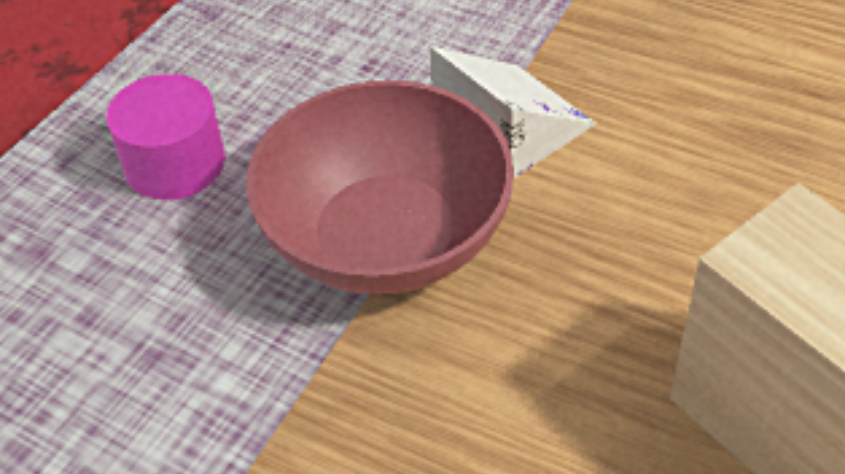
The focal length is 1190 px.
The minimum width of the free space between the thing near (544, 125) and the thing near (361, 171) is 0.6 cm.
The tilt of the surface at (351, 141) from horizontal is 52 deg.
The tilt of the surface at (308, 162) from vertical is 37 deg.
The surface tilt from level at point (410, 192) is 2 deg.
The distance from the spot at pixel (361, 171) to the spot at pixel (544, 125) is 8.3 cm.
